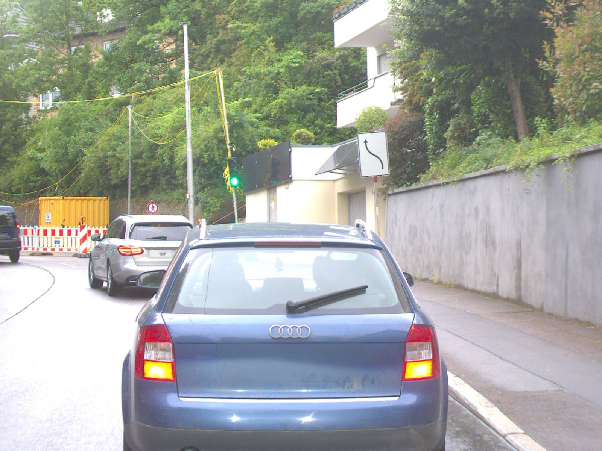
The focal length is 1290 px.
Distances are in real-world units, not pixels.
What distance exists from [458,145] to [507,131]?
2.49 m

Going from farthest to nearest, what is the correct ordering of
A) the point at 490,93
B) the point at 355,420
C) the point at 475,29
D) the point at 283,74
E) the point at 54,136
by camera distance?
the point at 54,136 → the point at 283,74 → the point at 490,93 → the point at 475,29 → the point at 355,420

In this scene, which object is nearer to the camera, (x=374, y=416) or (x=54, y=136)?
(x=374, y=416)

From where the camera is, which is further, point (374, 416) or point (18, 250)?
point (18, 250)

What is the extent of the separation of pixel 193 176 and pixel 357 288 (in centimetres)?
4295

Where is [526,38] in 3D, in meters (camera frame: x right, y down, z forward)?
(3.84, -3.17, 21.91)

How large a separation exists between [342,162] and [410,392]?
103 feet

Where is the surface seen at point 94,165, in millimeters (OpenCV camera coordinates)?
(-9151, -2667, 57247)

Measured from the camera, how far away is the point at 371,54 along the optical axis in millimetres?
50286

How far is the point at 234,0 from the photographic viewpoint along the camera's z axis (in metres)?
57.7

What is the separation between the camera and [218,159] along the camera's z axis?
4765 cm

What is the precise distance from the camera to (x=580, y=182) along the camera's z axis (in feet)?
51.0

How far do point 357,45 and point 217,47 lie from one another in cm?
1415

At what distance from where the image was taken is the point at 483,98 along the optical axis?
77.6ft

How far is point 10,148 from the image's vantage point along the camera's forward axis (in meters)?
67.3

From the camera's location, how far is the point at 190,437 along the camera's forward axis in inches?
233

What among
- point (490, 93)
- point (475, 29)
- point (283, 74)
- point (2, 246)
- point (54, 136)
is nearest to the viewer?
point (475, 29)

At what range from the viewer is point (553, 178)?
16.7 m

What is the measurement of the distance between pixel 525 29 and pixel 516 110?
1472 millimetres

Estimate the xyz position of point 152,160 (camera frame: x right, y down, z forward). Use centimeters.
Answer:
(-609, -266, 5293)

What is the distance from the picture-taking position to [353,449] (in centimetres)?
598

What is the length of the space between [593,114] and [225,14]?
41.7 meters

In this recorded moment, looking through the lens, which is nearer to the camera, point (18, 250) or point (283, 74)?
point (18, 250)
